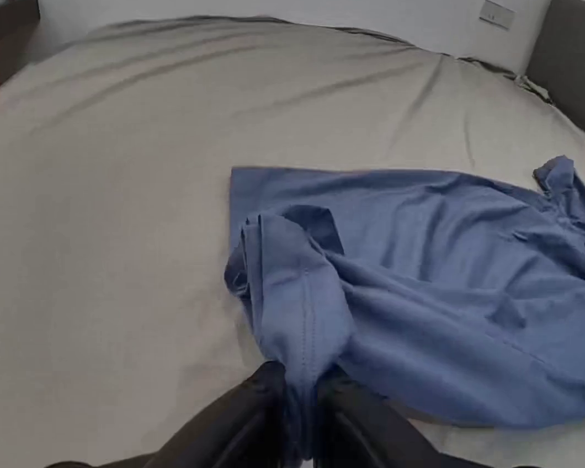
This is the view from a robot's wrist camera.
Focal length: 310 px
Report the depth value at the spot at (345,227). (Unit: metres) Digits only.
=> 0.302
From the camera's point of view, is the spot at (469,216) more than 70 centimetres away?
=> no
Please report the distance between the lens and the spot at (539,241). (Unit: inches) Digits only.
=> 12.0
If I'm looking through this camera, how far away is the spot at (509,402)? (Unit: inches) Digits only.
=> 6.3
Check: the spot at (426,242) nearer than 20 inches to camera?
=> yes
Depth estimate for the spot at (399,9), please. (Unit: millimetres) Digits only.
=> 993
